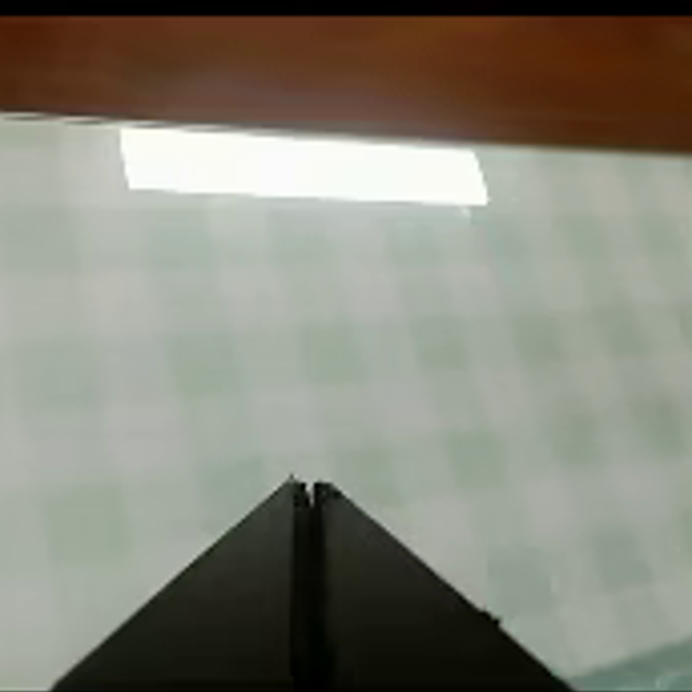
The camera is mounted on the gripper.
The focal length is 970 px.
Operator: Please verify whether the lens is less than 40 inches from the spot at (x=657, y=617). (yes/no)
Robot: yes
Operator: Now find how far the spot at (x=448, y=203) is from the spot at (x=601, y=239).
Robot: 5.0 inches
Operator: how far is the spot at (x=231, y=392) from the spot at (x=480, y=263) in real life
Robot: 8.1 inches
